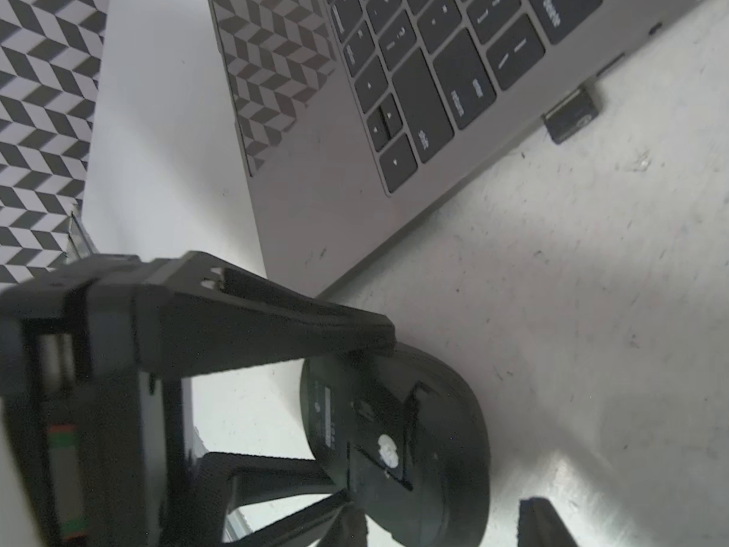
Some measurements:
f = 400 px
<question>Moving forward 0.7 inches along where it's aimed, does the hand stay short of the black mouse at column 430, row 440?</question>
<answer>yes</answer>
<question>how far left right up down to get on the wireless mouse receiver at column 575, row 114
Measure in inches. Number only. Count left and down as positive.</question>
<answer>-2.0, -3.0</answer>
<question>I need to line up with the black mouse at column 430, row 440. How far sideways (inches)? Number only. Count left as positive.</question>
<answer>-0.4</answer>
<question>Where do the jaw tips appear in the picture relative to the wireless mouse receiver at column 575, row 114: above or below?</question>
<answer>below</answer>
